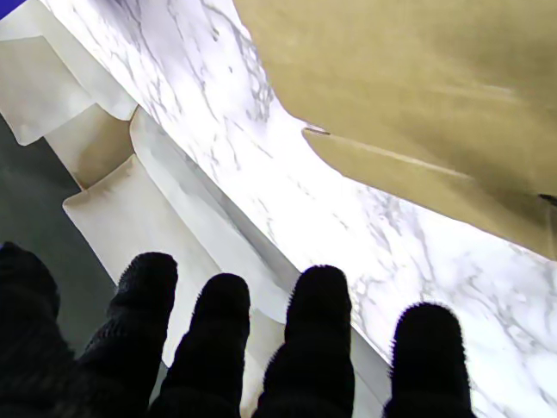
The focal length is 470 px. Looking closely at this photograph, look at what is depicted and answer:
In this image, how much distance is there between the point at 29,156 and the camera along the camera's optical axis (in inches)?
27.74

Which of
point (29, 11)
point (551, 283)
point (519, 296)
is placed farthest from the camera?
point (29, 11)

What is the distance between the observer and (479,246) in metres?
0.229

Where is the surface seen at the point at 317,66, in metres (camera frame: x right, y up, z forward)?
(0.016, 0.063, 0.217)

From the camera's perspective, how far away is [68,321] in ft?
2.079

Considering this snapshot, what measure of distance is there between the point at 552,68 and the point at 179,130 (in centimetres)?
35.6

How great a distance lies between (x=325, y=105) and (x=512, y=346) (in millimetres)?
149

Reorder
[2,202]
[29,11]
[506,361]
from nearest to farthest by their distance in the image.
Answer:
[506,361] < [2,202] < [29,11]

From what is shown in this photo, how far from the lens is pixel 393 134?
0.213 metres

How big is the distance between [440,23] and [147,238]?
621 mm

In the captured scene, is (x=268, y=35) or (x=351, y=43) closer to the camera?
(x=351, y=43)

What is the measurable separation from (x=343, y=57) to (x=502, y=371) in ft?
0.642

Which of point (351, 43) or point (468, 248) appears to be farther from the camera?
point (468, 248)

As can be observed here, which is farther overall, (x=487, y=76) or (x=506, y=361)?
(x=506, y=361)

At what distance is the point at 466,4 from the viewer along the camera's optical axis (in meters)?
0.150

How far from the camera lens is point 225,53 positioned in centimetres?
28.3

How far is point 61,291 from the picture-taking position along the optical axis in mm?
649

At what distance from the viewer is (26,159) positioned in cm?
70.0

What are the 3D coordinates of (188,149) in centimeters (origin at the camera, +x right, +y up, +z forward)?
(-9.4, 6.1, 47.7)

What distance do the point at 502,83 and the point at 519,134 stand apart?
0.060 ft

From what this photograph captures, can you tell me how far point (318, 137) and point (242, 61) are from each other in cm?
6.5

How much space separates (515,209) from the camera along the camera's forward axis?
0.631 feet

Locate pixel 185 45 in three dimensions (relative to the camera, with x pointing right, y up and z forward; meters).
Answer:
(-0.064, 0.112, 0.315)
